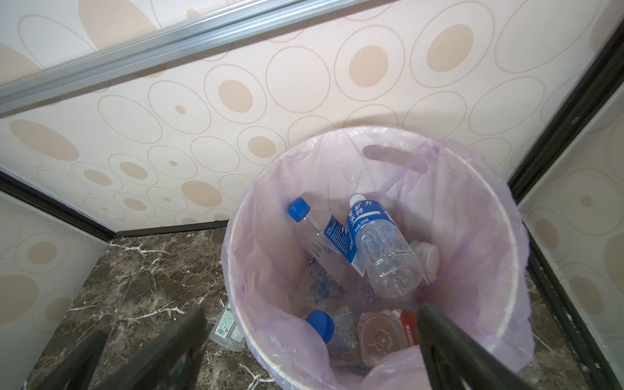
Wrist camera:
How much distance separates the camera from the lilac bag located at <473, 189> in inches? About 8.6 inches.
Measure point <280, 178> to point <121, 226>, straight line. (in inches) About 29.9 inches.
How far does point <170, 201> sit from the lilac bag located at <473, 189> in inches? About 27.5 inches.
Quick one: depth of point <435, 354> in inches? About 3.1 inches.
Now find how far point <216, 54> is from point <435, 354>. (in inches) About 15.6 inches.
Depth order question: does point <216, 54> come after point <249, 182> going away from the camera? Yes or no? No.
